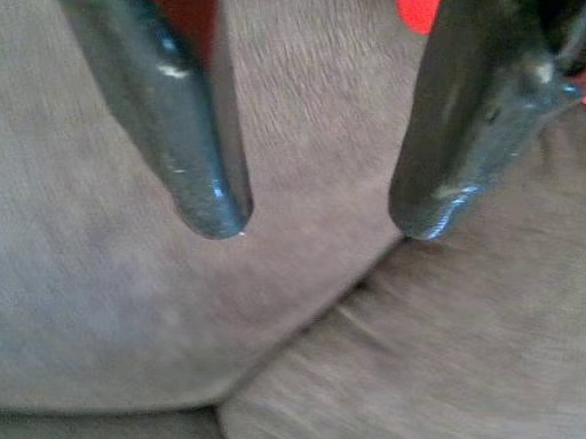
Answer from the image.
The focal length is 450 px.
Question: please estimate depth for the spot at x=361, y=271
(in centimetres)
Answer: 37.3 cm

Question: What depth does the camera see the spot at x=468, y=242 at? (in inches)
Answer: 11.9 in

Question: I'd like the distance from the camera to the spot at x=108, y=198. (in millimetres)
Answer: 248 mm

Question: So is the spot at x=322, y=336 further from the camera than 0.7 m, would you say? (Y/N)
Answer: N

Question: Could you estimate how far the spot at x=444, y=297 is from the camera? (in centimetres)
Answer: 31.8 cm

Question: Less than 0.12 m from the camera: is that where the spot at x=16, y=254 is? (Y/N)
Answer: N

